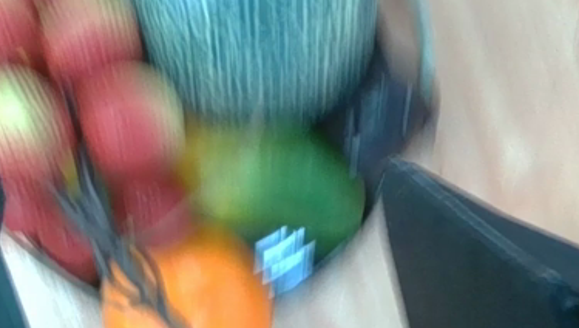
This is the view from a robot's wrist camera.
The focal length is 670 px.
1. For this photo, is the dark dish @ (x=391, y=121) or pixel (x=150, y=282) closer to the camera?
pixel (x=150, y=282)
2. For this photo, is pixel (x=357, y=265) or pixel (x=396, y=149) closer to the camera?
pixel (x=396, y=149)
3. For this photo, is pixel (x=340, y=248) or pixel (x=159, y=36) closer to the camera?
pixel (x=159, y=36)
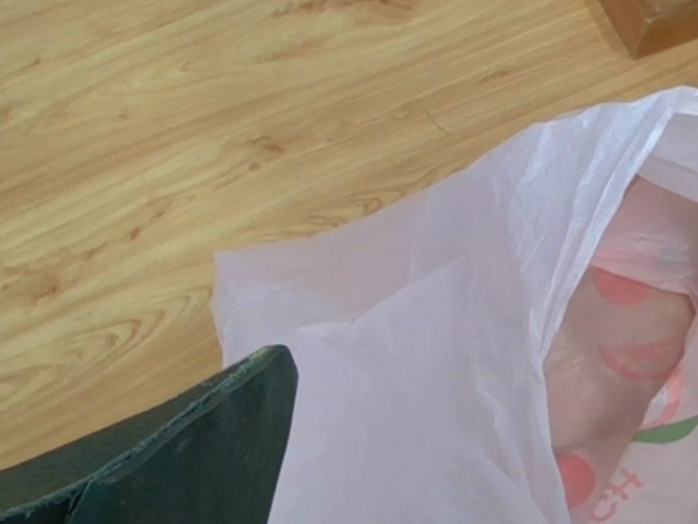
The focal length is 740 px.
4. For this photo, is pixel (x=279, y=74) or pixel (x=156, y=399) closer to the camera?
pixel (x=156, y=399)
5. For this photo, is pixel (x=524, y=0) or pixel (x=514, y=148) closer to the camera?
pixel (x=514, y=148)
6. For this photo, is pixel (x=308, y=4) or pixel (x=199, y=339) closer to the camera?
pixel (x=199, y=339)
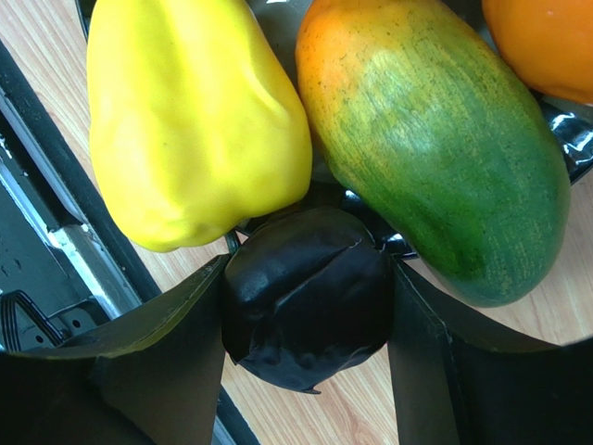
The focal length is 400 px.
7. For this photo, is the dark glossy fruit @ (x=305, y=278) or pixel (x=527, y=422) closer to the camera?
pixel (x=527, y=422)
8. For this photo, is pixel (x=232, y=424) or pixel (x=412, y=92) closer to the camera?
pixel (x=412, y=92)
